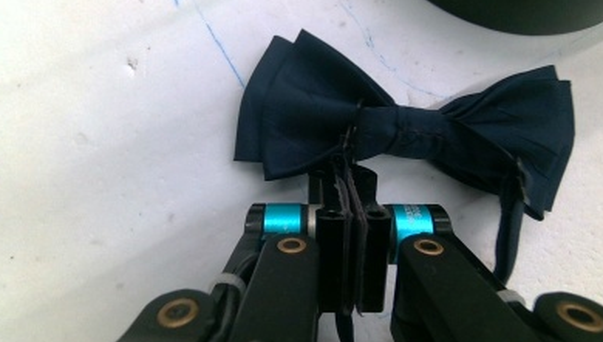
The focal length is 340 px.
Prompt: What's the 3D distance the surface at column 167, row 158 to the surface at column 109, row 316?
Response: 5.6 cm

Prompt: Is it more than 30 cm from the camera to the surface at column 449, row 16?
Response: No

Prompt: Could you estimate how far the surface at column 169, row 283 is from the camera?
Response: 11.4 cm

Prompt: Estimate how far from the lens the surface at column 167, row 158 is.
Response: 12.3 cm

